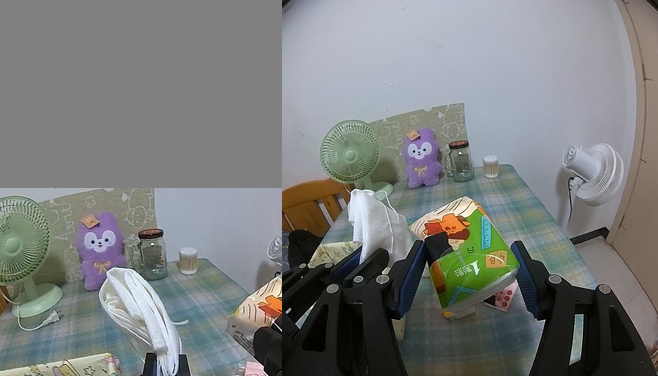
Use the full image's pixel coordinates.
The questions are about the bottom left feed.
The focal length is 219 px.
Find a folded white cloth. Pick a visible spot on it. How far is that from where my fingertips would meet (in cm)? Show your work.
Where the fingertips would meet: at (163, 360), depth ≈ 13.1 cm
Folded white cloth: at (139, 303), depth ≈ 11.1 cm
Ahead = object depth - fingertip depth = 11.1 - 13.1 = -2.0 cm
Right of the fingertips ≈ -1.2 cm
Down from the fingertips ≈ -3.5 cm
Straight-line distance = √(ahead² + right² + down²) = √((-2.0)² + (-1.2)² + (-3.5)²) = 4.2 cm
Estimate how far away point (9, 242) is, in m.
0.382
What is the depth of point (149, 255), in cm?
61.0
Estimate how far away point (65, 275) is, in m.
0.676
